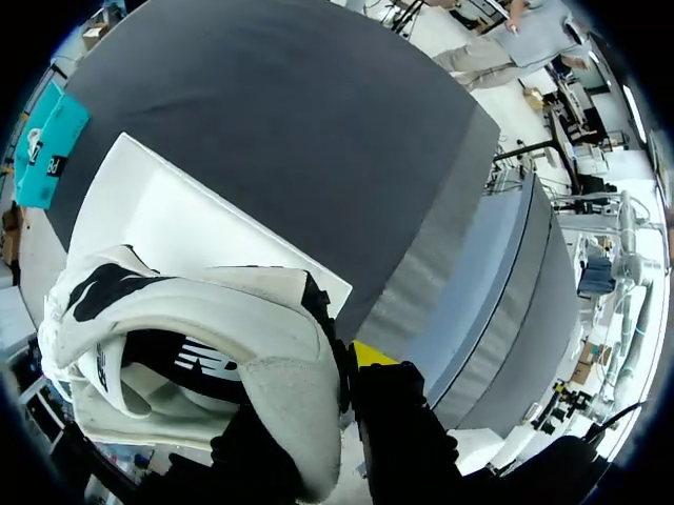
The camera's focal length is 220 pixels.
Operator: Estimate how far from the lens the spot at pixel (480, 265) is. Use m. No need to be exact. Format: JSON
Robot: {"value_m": 0.64}
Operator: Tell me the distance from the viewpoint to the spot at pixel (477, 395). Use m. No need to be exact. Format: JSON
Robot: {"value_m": 0.53}
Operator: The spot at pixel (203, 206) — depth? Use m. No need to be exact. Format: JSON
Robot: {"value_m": 0.32}
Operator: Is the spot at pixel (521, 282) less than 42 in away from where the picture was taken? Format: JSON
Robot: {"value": true}
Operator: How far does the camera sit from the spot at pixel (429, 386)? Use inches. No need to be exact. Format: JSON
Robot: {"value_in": 22}
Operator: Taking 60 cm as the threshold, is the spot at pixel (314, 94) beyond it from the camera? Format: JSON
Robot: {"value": false}
